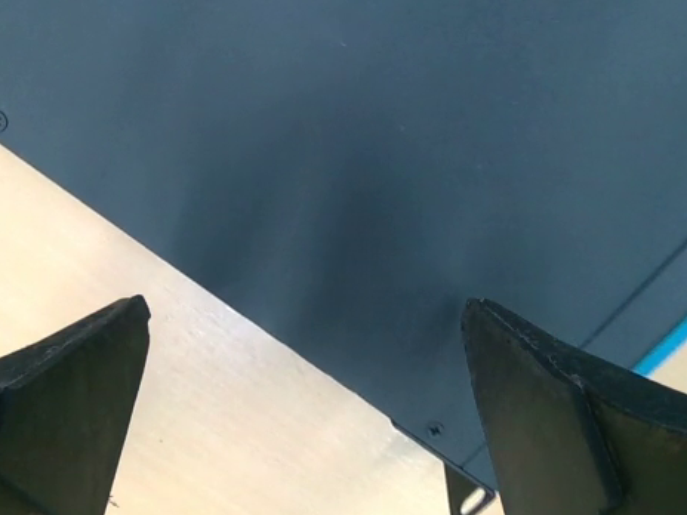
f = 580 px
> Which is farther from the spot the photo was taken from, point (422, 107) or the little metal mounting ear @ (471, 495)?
The little metal mounting ear @ (471, 495).
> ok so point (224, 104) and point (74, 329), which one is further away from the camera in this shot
Point (224, 104).
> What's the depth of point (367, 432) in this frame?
227 mm.
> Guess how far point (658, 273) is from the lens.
158 mm.
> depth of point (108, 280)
216 mm.
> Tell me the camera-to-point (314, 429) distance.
229 mm.
